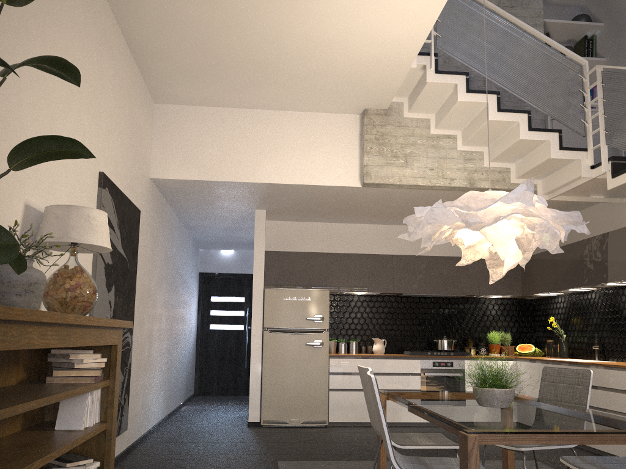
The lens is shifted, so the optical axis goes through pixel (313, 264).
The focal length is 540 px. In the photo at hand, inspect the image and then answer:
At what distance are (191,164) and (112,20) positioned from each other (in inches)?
70.1

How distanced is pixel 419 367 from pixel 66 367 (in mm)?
4982

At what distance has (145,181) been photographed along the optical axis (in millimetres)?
5453

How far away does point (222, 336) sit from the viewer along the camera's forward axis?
33.4ft

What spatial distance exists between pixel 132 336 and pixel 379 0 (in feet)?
11.5

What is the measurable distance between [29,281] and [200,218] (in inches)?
215

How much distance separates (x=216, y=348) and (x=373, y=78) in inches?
255

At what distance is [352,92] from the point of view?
17.9 feet

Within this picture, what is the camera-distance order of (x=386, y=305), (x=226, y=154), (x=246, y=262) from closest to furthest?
(x=226, y=154), (x=386, y=305), (x=246, y=262)

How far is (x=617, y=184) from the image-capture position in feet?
15.4

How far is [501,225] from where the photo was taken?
10.2 ft

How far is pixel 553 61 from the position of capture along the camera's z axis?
509 centimetres

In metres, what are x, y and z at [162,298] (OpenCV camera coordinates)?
(-1.83, 0.42, 6.56)

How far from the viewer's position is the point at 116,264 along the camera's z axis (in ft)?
14.3

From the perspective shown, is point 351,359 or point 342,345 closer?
point 351,359

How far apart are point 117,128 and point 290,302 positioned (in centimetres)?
317

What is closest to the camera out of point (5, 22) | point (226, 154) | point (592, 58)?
point (5, 22)

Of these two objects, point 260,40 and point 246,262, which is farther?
point 246,262

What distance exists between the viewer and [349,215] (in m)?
7.23

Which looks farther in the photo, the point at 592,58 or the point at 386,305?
the point at 386,305

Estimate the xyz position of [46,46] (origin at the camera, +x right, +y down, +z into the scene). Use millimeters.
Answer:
(-1455, -1190, 2959)

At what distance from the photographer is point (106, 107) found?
408cm

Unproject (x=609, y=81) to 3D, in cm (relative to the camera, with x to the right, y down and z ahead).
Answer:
(260, -161, 475)
